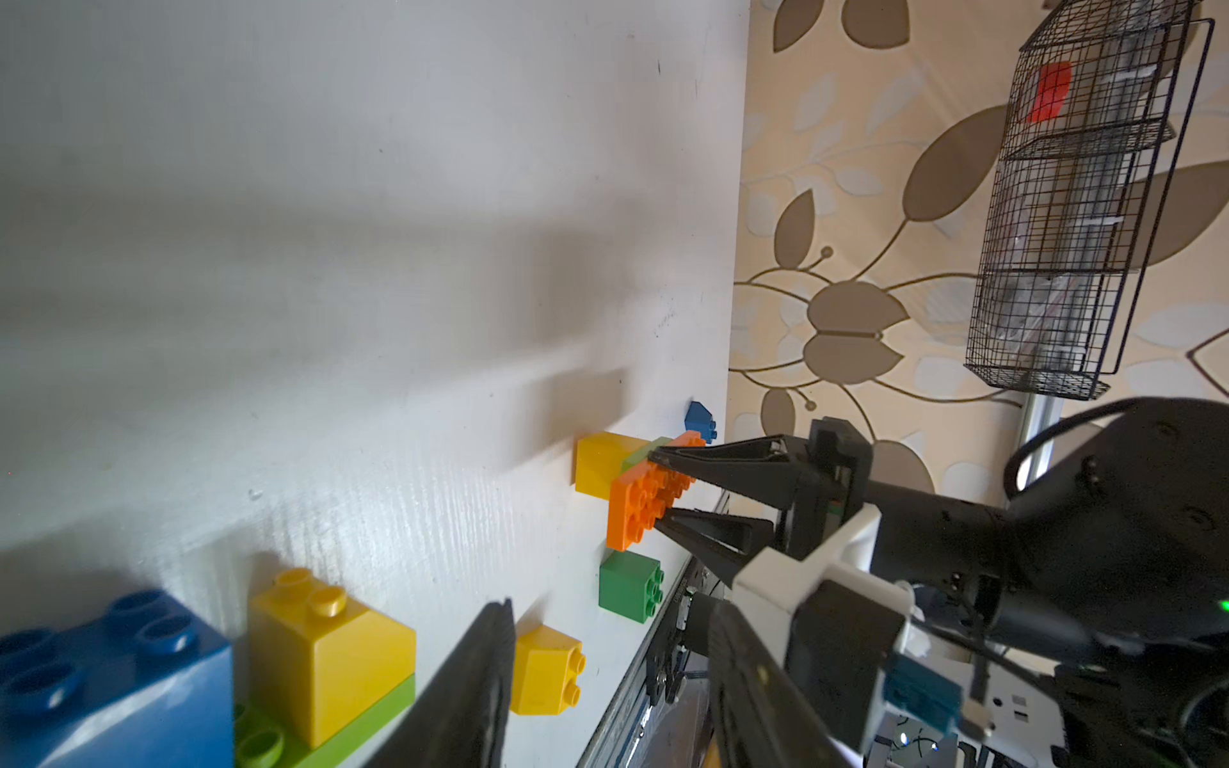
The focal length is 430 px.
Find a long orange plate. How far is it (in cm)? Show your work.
Pixel: (637, 504)
Endpoints: (607, 533), (665, 468)
Span in pixels = √((665 − 607)² + (533 − 468)²) = 87 px
True span ≈ 4.8 cm
Distance = focal length × true span ÷ span in pixels = 430 × 4.8 ÷ 87 = 23.7 cm
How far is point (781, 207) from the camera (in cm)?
67.5
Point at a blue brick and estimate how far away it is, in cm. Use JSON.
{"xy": [113, 678], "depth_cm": 7.9}
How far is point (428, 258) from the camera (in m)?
0.161
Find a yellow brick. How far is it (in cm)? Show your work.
Pixel: (326, 656)
Endpoints: (253, 598), (376, 702)
Span in pixels = √((376 − 253)² + (702 − 598)²) = 161 px
True span ≈ 4.3 cm
Distance = focal length × true span ÷ span in pixels = 430 × 4.3 ÷ 161 = 11.5 cm
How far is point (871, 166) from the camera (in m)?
0.615
